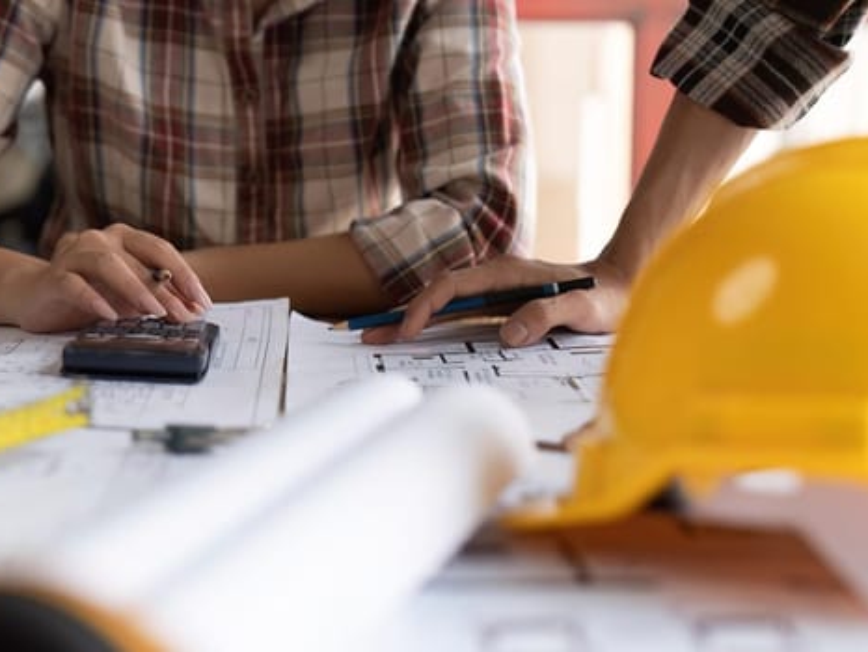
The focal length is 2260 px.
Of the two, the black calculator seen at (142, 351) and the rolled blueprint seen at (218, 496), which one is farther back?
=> the black calculator
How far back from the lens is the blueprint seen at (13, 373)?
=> roughly 4.8 feet
